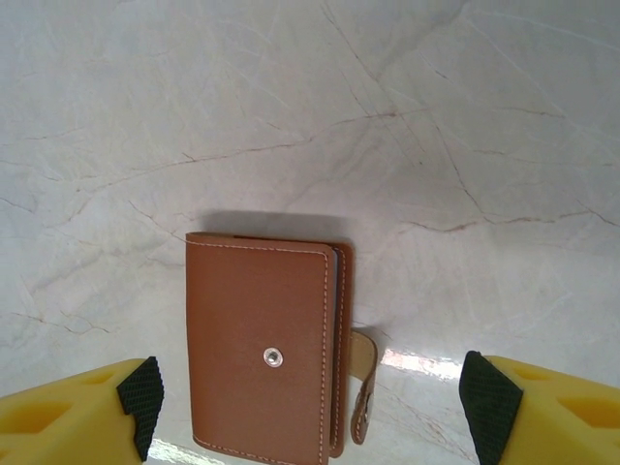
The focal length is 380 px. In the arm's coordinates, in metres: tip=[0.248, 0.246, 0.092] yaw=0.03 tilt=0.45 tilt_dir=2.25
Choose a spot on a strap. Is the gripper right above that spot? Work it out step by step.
Strap: pixel (362, 356)
Spot straight below the gripper: (361, 292)
Offset right in the image ~ 0.001 m
Offset up in the image ~ -0.030 m
Image right, in the arm's axes = (cos(yaw), sin(yaw)) = (cos(0.03), sin(0.03)) = (1.000, 0.030)
Image up, in the arm's axes = (-sin(yaw), cos(yaw)) = (-0.030, 1.000)
Move = offset right * image right + offset up * image up = 0.001 * (1.000, 0.030) + (-0.030) * (-0.030, 1.000) = (0.002, -0.030) m
Target = tip + move = (0.248, 0.246) + (0.002, -0.030) = (0.250, 0.216) m
Distance to move = sqrt(0.002**2 + (-0.030)**2) = 0.030 m
Lined up (within 0.02 m)? 0.030 >= 0.02, so no
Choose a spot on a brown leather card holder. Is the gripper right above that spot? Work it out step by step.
Brown leather card holder: pixel (274, 349)
Spot straight below the gripper: (361, 292)
Offset right in the image ~ -0.036 m
Offset up in the image ~ -0.024 m
Image right, in the arm's axes = (cos(yaw), sin(yaw)) = (cos(0.03), sin(0.03)) = (1.000, 0.030)
Image up, in the arm's axes = (-sin(yaw), cos(yaw)) = (-0.030, 1.000)
Move = offset right * image right + offset up * image up = -0.036 * (1.000, 0.030) + (-0.024) * (-0.030, 1.000) = (-0.035, -0.025) m
Target = tip + move = (0.248, 0.246) + (-0.035, -0.025) = (0.213, 0.221) m
Distance to move = sqrt((-0.035)**2 + (-0.025)**2) = 0.043 m
Lined up (within 0.02 m)? 0.043 >= 0.02, so no
